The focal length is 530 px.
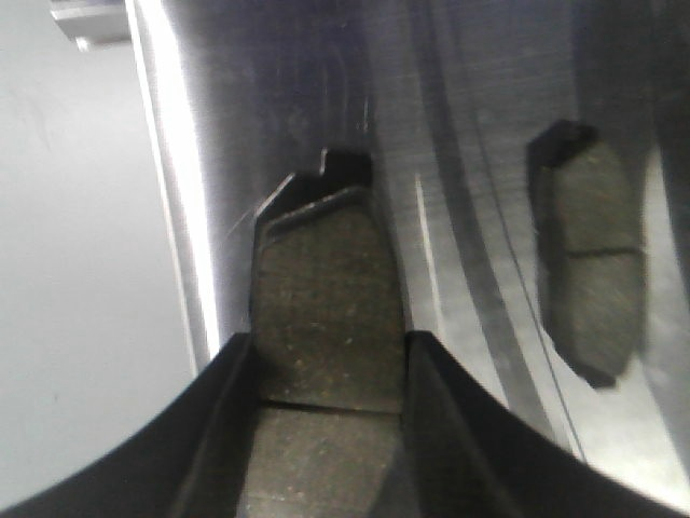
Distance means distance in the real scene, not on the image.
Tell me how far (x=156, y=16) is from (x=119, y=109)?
0.80 meters

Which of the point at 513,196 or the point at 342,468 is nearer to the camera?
the point at 342,468

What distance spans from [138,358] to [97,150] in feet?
1.25

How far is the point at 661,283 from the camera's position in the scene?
0.788 ft

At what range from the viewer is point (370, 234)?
0.11 m

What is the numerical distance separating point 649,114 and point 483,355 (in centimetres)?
13.1

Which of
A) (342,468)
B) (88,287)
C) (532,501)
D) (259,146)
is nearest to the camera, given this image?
(532,501)

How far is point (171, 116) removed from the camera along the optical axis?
9.24 inches

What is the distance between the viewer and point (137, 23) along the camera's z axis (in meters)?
0.23

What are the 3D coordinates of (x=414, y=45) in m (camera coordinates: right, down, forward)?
(0.037, -0.085, 0.238)

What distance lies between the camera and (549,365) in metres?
0.24

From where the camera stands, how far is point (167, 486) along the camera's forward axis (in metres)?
0.06

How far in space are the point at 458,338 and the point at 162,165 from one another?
15.1 cm

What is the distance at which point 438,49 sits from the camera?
0.24 metres

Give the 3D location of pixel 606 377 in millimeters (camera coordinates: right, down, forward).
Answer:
(120, 62, 235)

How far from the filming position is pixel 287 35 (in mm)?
237

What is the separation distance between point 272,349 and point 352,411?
0.069ft

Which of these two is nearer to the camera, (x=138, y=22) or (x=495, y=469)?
(x=495, y=469)

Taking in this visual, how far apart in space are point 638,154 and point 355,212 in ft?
0.61

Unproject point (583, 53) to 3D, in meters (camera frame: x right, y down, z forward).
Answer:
(0.113, -0.082, 0.240)

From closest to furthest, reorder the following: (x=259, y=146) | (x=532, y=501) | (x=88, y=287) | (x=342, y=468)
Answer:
(x=532, y=501), (x=342, y=468), (x=259, y=146), (x=88, y=287)

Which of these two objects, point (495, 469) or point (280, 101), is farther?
point (280, 101)

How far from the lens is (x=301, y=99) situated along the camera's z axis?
23.7 cm
